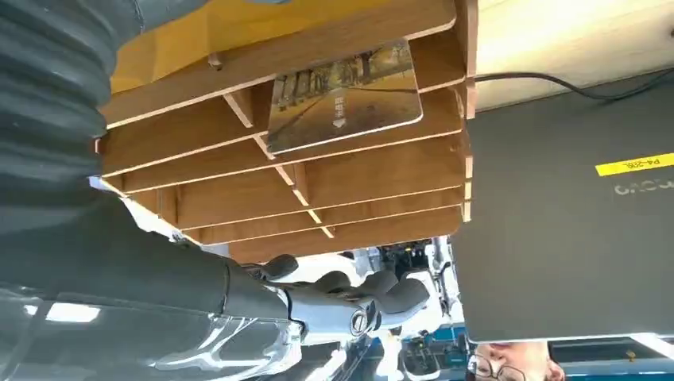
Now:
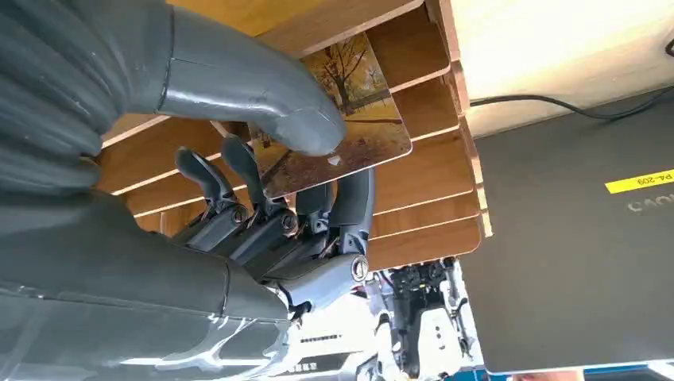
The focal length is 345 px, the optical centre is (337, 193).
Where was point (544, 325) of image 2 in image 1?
[525, 300]
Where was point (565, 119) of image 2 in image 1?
[565, 97]
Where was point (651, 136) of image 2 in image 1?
[645, 120]
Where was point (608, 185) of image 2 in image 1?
[598, 167]
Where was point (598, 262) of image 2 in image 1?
[581, 242]
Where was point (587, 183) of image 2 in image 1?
[578, 165]
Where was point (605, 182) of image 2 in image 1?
[595, 164]
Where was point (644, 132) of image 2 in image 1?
[639, 116]
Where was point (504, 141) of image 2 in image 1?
[501, 118]
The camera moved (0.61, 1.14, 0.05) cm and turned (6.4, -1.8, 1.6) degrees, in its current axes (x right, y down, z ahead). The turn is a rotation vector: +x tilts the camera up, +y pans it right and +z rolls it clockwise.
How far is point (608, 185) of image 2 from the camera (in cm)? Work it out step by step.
Match in image 1: (598, 167)
Lens distortion: small
Without the rotation = (598, 167) rotated by (-6.4, 1.8, -1.6) degrees = (614, 198)
Disparity in y = 198 - 185 = 13 px
Pixels from centre = 198 - 193 = 5 px
Depth = (focal length × move down - pixels from centre × move ahead) / disparity = (345 × 1.14 - 5 × 0.05) / 13 = (393.3 - 0.25) / 13 = 393.05 / 13 = 30.2 cm
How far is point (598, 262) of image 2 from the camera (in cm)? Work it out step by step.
Match in image 1: (581, 242)
Lens distortion: small
Without the rotation = (581, 242) rotated by (-6.4, 1.8, -1.6) degrees = (605, 276)
Disparity in y = 276 - 262 = 14 px
Pixels from centre = 276 - 193 = 83 px
Depth = (focal length × move down - pixels from centre × move ahead) / disparity = (345 × 1.14 - 83 × 0.05) / 14 = (393.3 - 4.15) / 14 = 389.15 / 14 = 27.8 cm
